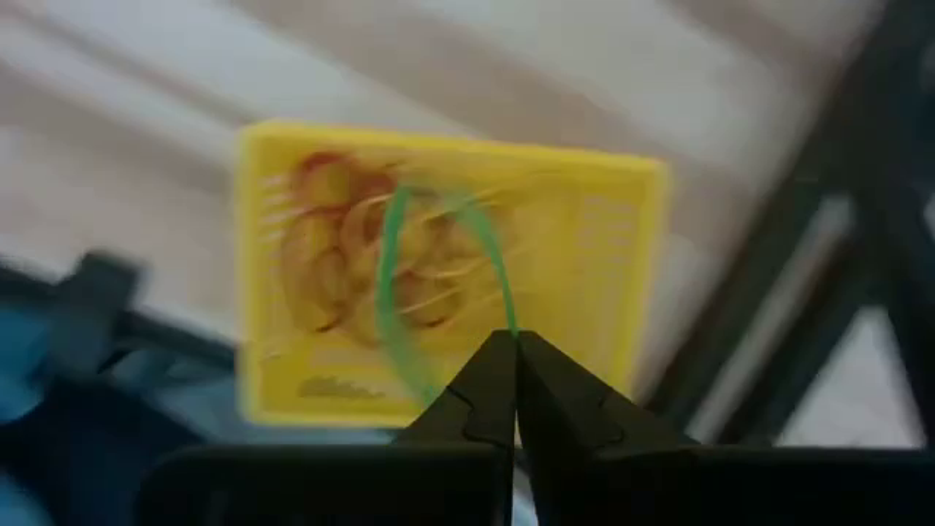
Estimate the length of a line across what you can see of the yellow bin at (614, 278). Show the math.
Real size: about 15.6 cm
Opposite edges: (238, 272), (648, 286)
Apparent size = sqrt((648 - 238)^2 + (286 - 272)^2) = 410 px
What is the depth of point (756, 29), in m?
0.23
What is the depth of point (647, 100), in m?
0.23
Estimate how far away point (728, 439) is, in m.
0.27
